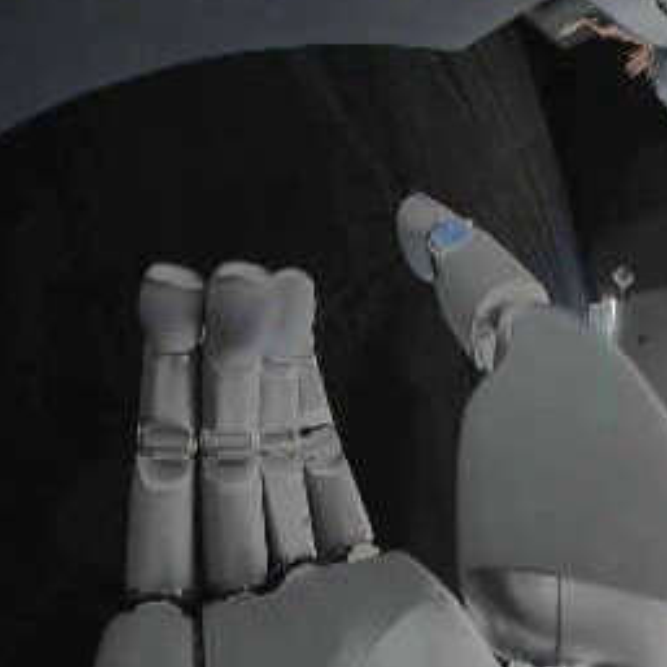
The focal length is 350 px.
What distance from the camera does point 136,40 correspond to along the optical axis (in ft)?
0.702

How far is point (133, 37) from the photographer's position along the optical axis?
209 mm

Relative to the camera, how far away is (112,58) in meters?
0.213

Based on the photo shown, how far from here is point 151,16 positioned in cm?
20.2

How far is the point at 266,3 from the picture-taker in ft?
0.877
